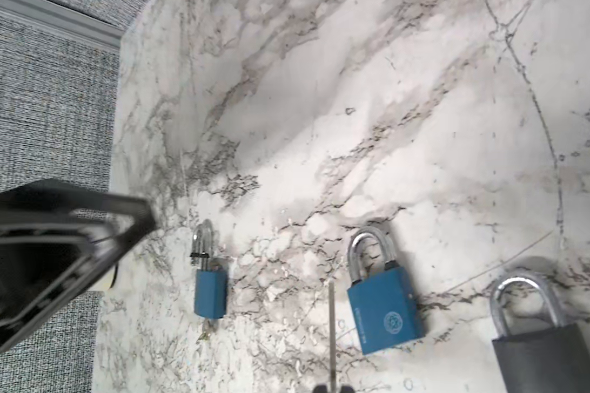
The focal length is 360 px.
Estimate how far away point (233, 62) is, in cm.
36.4
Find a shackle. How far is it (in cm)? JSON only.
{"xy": [521, 275], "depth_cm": 14.6}
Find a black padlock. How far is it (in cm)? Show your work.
Pixel: (549, 372)
Opposite edges: (498, 361), (582, 336)
Apparent size = √((582 - 498)² + (361 - 336)²) = 88 px
Real size ≈ 3.2 cm
Distance = focal length · real size / apparent size = 360 · 3.2 / 88 = 13.1 cm
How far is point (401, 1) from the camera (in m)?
0.212
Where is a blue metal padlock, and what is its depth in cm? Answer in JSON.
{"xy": [383, 306], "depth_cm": 18.4}
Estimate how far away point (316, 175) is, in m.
0.255
